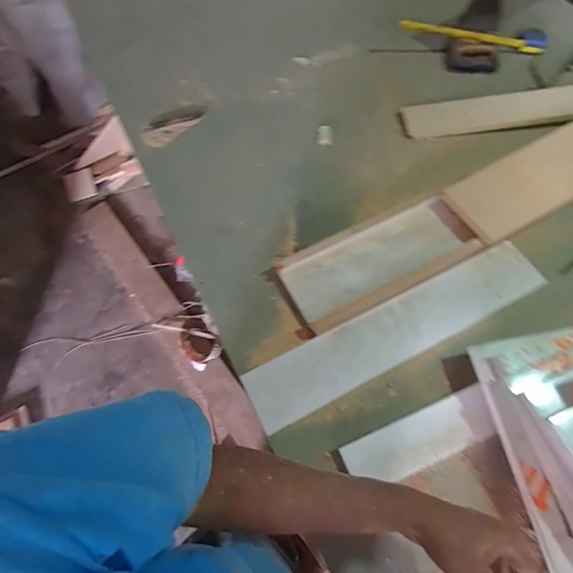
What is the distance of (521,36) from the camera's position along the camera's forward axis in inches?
40.03

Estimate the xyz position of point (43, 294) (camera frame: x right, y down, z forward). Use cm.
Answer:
(-108.9, 3.8, 173.0)

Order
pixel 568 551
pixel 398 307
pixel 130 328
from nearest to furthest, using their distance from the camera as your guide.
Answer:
pixel 568 551
pixel 398 307
pixel 130 328

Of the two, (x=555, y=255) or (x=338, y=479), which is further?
(x=555, y=255)

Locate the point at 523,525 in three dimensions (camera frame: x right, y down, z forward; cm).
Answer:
(33.3, 33.7, 54.3)

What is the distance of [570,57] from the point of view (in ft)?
3.31

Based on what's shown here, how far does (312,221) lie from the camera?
0.80 metres

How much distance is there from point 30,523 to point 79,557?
0.03 m

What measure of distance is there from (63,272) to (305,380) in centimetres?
156.2

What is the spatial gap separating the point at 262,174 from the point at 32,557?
0.80 meters

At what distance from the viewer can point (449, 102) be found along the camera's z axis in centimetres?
91.8

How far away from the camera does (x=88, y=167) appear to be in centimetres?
199.9

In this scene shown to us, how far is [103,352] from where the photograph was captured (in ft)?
5.24

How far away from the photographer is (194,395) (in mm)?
1473

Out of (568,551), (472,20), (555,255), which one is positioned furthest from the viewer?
(472,20)

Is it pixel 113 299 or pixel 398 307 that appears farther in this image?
pixel 113 299

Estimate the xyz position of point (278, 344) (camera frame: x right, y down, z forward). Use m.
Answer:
(-0.014, 0.101, 0.671)

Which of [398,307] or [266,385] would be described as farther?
[398,307]

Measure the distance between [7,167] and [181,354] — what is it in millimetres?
1539

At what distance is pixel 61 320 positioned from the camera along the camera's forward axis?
5.628 feet

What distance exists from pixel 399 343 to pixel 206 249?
40.5 centimetres

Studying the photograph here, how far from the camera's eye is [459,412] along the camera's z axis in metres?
0.58

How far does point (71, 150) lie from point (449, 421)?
2.34 metres
